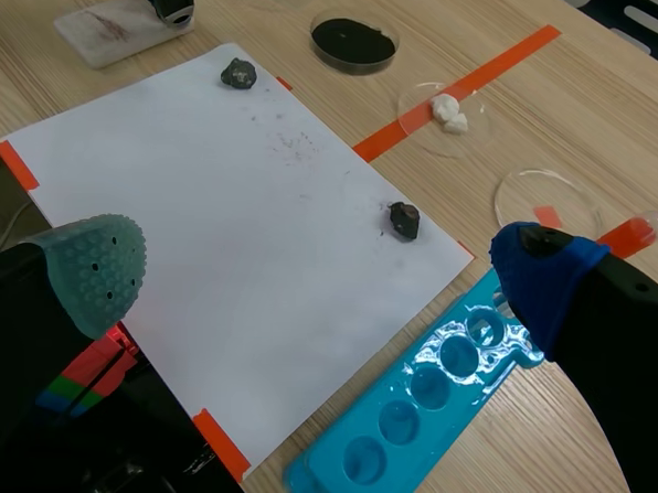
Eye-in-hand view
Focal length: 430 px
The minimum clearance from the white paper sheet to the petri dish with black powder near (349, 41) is 56 mm.
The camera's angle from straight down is 28 degrees.
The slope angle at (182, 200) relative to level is 0 degrees.
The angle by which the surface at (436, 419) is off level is 9 degrees.
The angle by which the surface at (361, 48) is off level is 3 degrees.
